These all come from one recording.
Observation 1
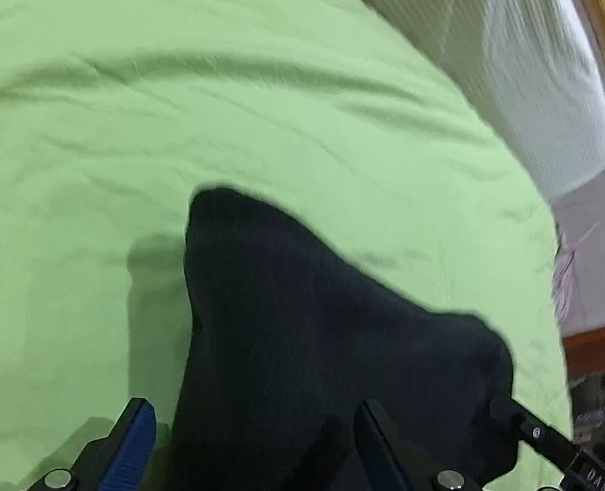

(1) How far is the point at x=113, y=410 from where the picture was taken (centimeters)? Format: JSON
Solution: {"estimate_cm": 12.5}
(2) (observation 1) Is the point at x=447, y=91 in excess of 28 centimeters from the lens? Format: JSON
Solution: {"estimate": true}
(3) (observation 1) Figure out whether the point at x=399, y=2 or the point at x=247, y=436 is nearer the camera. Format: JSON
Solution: {"estimate": "point at x=247, y=436"}
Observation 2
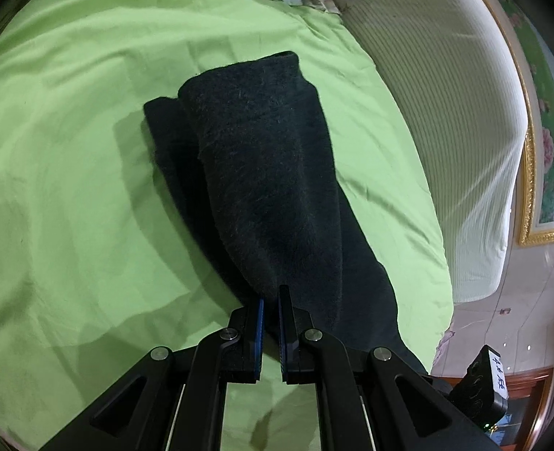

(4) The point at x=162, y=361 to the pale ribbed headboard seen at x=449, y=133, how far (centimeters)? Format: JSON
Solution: {"estimate_cm": 57.3}
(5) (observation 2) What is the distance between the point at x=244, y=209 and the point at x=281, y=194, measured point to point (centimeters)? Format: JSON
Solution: {"estimate_cm": 2.1}
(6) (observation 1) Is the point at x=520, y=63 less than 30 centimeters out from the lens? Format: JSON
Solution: {"estimate": false}
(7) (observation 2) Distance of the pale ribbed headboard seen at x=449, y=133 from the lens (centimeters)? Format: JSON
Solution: {"estimate_cm": 35.8}
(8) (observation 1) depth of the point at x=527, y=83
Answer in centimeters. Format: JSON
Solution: {"estimate_cm": 57.4}
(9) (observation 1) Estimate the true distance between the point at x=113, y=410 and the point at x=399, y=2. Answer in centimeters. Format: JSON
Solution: {"estimate_cm": 54.4}
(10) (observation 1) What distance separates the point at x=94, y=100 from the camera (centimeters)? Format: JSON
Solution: {"estimate_cm": 16.3}
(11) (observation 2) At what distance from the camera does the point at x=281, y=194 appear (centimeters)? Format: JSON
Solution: {"estimate_cm": 11.6}
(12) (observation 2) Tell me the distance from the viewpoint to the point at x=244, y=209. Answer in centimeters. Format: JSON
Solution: {"estimate_cm": 10.9}
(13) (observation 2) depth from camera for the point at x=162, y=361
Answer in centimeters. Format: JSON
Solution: {"estimate_cm": 5.4}
